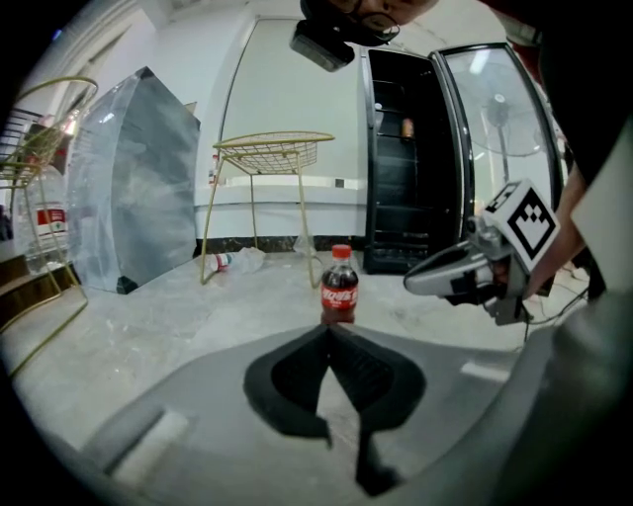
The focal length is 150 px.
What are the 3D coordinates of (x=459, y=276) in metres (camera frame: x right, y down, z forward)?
(0.130, 0.026, 0.113)

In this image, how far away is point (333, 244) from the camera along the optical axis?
93.7 centimetres

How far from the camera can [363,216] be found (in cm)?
55.5

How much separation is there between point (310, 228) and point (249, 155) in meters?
0.53

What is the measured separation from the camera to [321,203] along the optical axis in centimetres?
86.2

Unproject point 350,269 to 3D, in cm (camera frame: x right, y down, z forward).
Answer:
(4.0, 3.1, 22.5)

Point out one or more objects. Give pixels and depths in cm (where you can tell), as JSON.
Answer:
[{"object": "pale marble floor", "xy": [148, 336]}, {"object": "tall grey panel", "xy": [137, 178]}, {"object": "soda bottle", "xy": [340, 288], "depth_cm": 21.5}, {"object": "gold wire-frame stand", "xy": [273, 152]}, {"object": "black fridge", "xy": [402, 148], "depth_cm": 65.4}]

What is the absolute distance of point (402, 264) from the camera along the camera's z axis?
1.694 feet

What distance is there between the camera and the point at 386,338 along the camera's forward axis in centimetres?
7.0

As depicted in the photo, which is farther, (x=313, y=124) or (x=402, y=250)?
(x=313, y=124)

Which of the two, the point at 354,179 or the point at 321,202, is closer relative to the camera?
the point at 321,202

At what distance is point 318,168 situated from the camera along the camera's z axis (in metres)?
1.01

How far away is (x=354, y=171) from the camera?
1069mm

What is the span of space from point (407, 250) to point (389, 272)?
0.12m

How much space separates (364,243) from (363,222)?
0.304 feet

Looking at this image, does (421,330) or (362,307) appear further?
(362,307)

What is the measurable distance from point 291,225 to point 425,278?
799 mm

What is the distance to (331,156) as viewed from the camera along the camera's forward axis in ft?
3.32
